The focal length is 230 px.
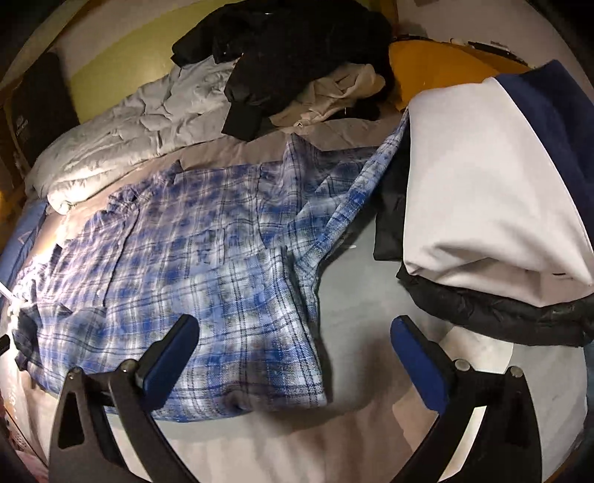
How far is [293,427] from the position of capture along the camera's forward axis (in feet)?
0.401

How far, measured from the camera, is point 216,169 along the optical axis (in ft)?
1.214

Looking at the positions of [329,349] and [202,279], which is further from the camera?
[202,279]

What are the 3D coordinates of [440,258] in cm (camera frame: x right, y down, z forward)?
(8.6, 0.4, 11.5)

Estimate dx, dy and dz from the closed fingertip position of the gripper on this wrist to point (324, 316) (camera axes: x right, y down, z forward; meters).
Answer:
(0.023, 0.016, 0.048)

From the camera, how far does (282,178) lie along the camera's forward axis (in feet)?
0.978

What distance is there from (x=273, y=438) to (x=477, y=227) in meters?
0.180

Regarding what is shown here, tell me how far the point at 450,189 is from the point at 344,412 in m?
0.155

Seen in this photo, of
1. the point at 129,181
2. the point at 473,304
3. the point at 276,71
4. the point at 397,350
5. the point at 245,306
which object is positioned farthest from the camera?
the point at 129,181

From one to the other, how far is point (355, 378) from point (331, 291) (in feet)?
0.253

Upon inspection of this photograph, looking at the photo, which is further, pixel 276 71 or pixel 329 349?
pixel 276 71

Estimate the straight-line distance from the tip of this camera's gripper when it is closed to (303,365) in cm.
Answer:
3.7

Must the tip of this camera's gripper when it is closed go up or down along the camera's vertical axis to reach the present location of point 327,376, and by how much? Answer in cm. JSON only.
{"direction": "down", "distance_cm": 5.3}

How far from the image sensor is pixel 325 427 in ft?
0.391

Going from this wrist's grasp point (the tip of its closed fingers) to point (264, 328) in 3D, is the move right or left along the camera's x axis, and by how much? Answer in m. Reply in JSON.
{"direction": "left", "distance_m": 0.024}

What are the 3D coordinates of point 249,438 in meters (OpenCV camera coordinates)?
(-0.032, 0.132, 0.118)

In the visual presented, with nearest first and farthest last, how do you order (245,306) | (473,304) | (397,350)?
1. (397,350)
2. (473,304)
3. (245,306)

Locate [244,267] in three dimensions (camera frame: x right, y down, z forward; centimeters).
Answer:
(-4.5, 1.5, 20.3)

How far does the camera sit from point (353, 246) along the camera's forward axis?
0.218m

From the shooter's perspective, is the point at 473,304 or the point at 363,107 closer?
the point at 473,304

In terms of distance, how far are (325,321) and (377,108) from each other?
1.855 ft

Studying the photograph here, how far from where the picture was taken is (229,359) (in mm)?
144

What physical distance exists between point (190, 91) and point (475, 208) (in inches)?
30.92

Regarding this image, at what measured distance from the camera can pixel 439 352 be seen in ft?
0.232

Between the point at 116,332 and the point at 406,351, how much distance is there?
0.281 m

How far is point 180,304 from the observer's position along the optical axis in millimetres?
194

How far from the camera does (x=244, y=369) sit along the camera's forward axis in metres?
0.134
